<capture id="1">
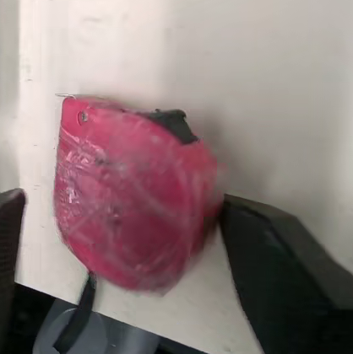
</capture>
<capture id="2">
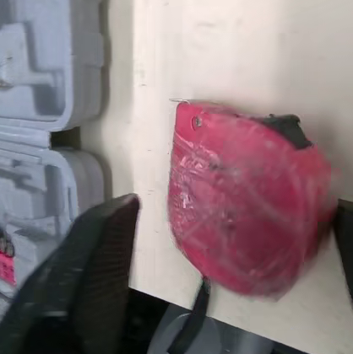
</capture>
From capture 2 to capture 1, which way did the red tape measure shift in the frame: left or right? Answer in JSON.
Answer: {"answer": "left"}
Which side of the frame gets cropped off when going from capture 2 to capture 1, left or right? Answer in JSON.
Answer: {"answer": "left"}
